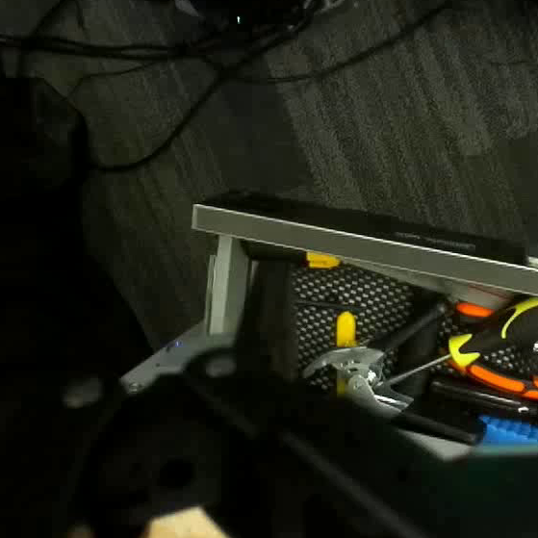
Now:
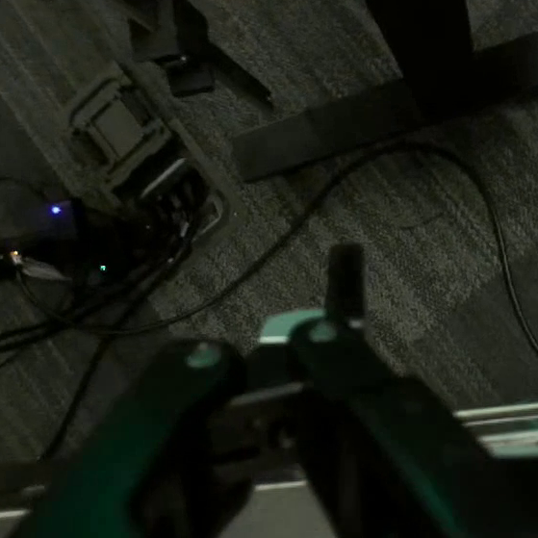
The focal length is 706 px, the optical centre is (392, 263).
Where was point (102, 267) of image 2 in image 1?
[237, 17]
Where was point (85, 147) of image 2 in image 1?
out of view
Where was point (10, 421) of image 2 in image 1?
[129, 125]
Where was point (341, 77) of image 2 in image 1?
out of view
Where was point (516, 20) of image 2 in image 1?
out of view
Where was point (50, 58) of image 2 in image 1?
out of view
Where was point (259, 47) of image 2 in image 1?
out of view
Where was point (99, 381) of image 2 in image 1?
[211, 115]
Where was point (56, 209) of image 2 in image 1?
out of view
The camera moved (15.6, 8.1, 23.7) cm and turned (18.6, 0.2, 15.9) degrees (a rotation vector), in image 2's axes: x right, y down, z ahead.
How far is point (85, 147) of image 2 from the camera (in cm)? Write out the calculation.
Same point in image 1: out of view, so can't triangulate
Depth ≈ 145.2 cm
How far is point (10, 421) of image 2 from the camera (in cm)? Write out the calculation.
Same point in image 1: (129, 125)
Lens distortion: small
Corrected for the turn = (129, 125) rotated by (-18.6, -0.2, -15.9) degrees = (129, 432)
Parallax in x = 129 − 10 = 119 px
Pixels from centre = 129 − 392 = -263 px
Depth = (focal length × move right − pixels from centre × move ahead) ÷ parallax = (706 × 15.6 − (-263) × 23.7) ÷ 119 = (11013.6 − (-6233.1)) ÷ 119 = 17246.7 ÷ 119 = 144.9 cm
